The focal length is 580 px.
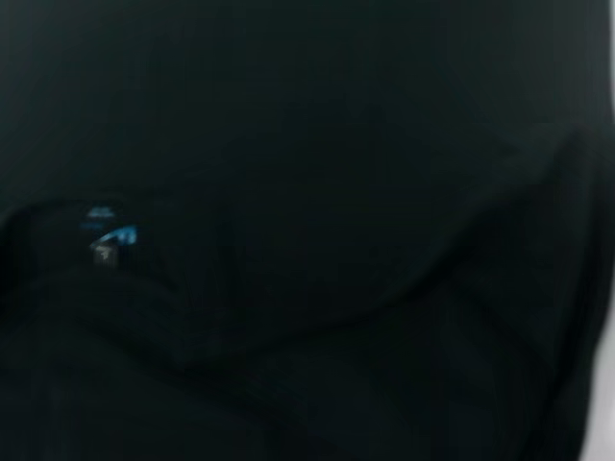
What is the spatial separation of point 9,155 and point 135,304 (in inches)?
8.05

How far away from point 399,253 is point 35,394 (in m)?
0.225

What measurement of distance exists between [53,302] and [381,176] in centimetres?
21.8

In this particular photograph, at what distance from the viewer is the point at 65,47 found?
1.548 ft

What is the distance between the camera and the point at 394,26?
319mm

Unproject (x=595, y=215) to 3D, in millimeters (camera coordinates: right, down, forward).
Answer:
(110, -6, 230)

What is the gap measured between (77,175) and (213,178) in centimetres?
12.0

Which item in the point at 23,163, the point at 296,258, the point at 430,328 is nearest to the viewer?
the point at 430,328

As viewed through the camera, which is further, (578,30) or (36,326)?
(36,326)

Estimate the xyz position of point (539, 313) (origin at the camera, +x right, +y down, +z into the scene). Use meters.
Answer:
(0.087, 0.032, 0.226)

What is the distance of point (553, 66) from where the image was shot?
0.866ft

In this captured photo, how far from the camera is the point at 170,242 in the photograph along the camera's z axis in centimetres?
33.4

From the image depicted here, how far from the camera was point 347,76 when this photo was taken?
1.052ft

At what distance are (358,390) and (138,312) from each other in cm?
14.0

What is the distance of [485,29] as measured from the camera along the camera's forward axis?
29.0 cm

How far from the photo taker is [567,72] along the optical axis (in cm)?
26.0

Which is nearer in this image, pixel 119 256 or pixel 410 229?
pixel 410 229

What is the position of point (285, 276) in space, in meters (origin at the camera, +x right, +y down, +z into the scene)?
(-0.014, 0.022, 0.288)

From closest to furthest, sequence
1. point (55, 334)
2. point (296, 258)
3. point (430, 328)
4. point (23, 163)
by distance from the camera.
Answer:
1. point (430, 328)
2. point (296, 258)
3. point (55, 334)
4. point (23, 163)

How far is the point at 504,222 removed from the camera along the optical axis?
0.246m

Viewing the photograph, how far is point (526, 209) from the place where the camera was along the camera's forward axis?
0.244m

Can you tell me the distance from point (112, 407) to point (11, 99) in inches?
11.84

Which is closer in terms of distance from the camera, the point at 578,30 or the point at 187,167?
the point at 578,30
